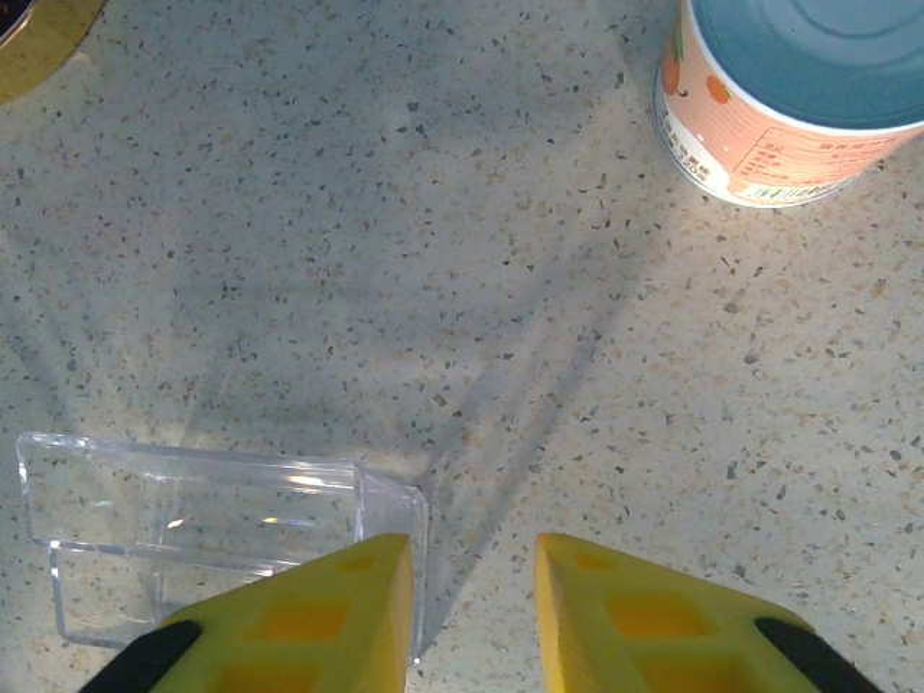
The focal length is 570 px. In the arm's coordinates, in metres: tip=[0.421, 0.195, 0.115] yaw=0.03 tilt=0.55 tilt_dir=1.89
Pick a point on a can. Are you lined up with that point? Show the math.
Can: at (784, 94)
Where the gripper would land: (524, 473)
Offset right in the image: about 0.065 m
Offset up in the image: about 0.092 m
Image right, in the arm's axes = (cos(yaw), sin(yaw)) = (cos(0.03), sin(0.03)) = (1.000, 0.030)
Image up, in the arm's axes = (-sin(yaw), cos(yaw)) = (-0.030, 1.000)
Move = offset right * image right + offset up * image up = 0.065 * (1.000, 0.030) + 0.092 * (-0.030, 1.000) = (0.062, 0.094) m
New position = tip + move = (0.421, 0.195) + (0.062, 0.094) = (0.483, 0.289) m
Distance to move = sqrt(0.062^2 + 0.094^2) = 0.113 m
Lined up (within 0.02 m)? 0.113 >= 0.02, so no
